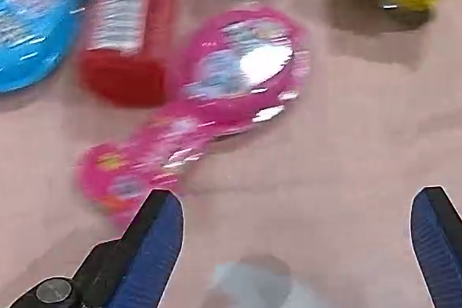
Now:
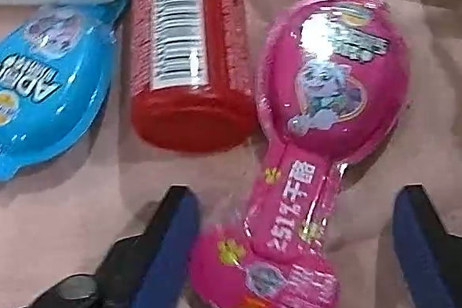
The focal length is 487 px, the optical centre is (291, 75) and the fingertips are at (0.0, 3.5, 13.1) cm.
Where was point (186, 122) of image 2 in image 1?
[116, 78]
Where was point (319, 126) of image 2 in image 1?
[207, 96]
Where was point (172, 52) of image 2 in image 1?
[114, 25]
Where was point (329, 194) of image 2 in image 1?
[197, 143]
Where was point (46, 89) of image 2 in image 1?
[20, 39]
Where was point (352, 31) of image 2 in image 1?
[258, 35]
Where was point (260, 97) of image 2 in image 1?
[172, 69]
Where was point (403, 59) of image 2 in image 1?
[297, 64]
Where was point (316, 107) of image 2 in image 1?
[210, 83]
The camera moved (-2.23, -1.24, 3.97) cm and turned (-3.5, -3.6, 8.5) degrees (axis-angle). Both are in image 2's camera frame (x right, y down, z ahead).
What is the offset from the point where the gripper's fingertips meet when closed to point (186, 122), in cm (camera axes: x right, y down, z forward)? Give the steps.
Match in image 1: (116, 78)
Lens distortion: small
With the camera's turn undone = (116, 78) rotated by (3.5, 3.6, -8.5) degrees = (150, 72)
Disparity in y = 72 - 122 = -50 px
Pixels from centre = 72 - 75 = -3 px
Depth = (focal length · move down - pixels from centre · move ahead) / disparity = (487 · (-1.24) - (-3) · 3.97) / (-50) = (-603.88 - (-11.91)) / (-50) = -591.97 / (-50) = 11.8 cm
Right of the camera = (x - centre x) · depth / focal length = (186 - 291) · 11.8 / 487 = -2.5 cm
Down from the camera = (y - centre y) · depth / focal length = (122 - 75) · 11.8 / 487 = 1.1 cm
Offset = (right, down, depth) - fingertips = (-2.5, 1.1, 11.8) - (0.0, 3.5, 13.1) = (-2.5, -2.4, -1.3) cm
Between the fingers? no
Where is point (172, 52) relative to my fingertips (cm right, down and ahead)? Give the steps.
Match in image 1: (114, 25)
Lens distortion: too large to triangulate
Depth ≈ 11.6 cm
Right of the camera = (x - centre x) · depth / focal length = (172 - 291) · 11.6 / 487 = -2.8 cm
Down from the camera = (y - centre y) · depth / focal length = (52 - 75) · 11.6 / 487 = -0.5 cm
Offset = (right, down, depth) - fingertips = (-2.8, -0.5, 11.6) - (0.0, 3.5, 13.1) = (-2.8, -4.0, -1.5) cm
Between the fingers? no
